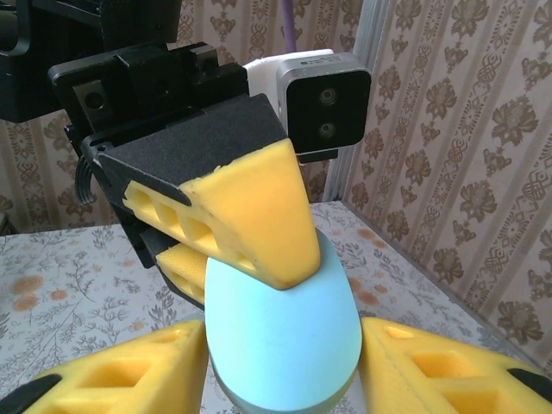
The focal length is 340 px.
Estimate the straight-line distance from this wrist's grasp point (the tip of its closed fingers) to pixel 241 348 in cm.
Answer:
1.8

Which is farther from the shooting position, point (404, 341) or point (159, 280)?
point (159, 280)

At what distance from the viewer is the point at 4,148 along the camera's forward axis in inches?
22.90

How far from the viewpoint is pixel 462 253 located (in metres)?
0.595

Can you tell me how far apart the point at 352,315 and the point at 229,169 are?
4.9cm

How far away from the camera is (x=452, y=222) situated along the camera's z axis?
2.005 feet

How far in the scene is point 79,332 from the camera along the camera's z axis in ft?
1.405

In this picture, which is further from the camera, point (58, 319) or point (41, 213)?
point (41, 213)

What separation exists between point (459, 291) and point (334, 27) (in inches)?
22.94

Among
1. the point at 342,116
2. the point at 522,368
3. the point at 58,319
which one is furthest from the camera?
the point at 58,319

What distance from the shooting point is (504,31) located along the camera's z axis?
501 mm

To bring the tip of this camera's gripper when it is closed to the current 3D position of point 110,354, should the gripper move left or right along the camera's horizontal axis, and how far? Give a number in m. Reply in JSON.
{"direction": "left", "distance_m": 0.037}

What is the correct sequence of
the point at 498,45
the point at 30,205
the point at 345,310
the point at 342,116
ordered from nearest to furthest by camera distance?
the point at 345,310, the point at 342,116, the point at 498,45, the point at 30,205

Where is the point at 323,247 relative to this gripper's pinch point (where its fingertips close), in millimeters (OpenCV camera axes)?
(12, -23, 6)

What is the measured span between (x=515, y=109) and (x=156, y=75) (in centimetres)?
55.5

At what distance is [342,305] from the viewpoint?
8.6 cm

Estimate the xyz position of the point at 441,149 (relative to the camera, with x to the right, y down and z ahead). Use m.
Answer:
(0.301, -0.106, 0.620)

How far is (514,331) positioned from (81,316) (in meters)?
0.642

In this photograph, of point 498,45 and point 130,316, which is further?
point 498,45

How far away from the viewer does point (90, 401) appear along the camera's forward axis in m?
0.058

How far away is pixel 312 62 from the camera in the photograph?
15.6cm

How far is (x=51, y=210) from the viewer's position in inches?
26.01

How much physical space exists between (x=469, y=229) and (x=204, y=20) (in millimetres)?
602

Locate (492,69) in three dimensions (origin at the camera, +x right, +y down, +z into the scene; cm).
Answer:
(33.6, -21.6, 52.3)

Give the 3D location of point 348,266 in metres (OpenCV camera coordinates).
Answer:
(0.129, 0.111, 0.619)

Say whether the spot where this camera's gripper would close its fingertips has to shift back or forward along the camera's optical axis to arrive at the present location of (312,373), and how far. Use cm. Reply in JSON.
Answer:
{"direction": "back", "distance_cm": 1.8}
